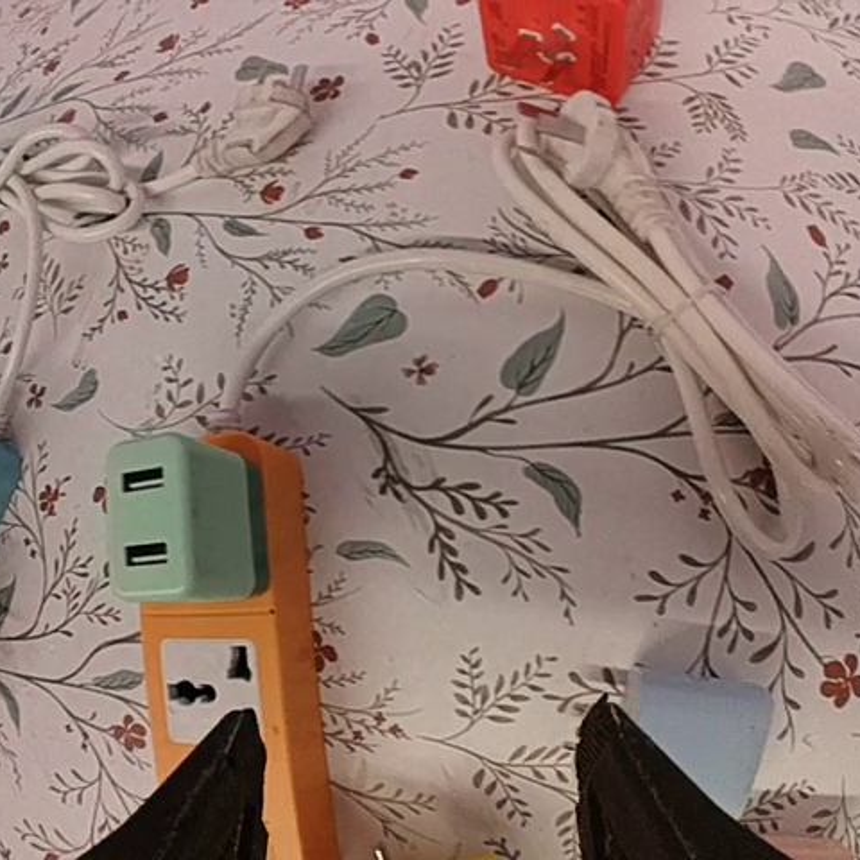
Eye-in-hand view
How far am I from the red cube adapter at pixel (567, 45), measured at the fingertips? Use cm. 22.7 cm
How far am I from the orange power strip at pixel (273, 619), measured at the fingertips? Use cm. 8.6 cm
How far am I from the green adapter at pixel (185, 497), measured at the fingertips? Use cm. 7.6 cm
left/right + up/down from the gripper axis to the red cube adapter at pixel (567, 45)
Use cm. 5.7 cm to the right, then 13.4 cm up
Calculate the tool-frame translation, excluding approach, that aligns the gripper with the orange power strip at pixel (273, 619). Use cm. 4.2 cm to the left, then 3.5 cm down
